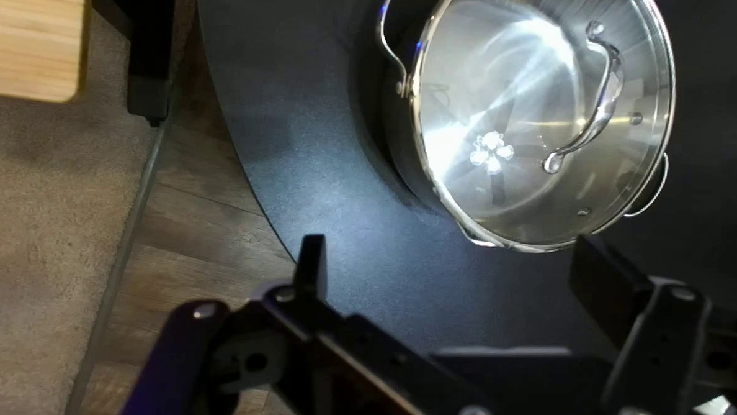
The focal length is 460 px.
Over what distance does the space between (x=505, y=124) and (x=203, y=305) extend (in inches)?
17.23

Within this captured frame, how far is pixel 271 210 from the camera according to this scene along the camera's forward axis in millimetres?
438

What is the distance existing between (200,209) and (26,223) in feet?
1.236

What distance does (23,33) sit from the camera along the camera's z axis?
0.375 m

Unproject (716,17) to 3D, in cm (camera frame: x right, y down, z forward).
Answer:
(41.3, -22.5, 54.3)

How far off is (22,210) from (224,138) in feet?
1.564

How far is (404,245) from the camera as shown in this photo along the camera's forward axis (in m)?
0.480

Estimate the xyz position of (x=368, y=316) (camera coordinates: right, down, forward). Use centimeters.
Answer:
(0.0, 11.5, 48.0)

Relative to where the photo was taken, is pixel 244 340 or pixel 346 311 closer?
pixel 244 340

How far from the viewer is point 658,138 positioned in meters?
0.416

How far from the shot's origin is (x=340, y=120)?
17.52 inches

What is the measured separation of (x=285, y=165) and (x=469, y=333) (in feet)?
0.915

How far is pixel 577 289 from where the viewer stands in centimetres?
15.9

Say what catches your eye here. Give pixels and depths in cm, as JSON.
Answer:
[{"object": "handle", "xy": [609, 94], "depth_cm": 32.1}]

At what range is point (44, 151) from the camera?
1.030 meters

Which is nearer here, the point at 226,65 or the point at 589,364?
the point at 589,364

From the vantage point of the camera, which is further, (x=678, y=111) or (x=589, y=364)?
(x=678, y=111)

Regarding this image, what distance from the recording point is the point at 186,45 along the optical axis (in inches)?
42.16
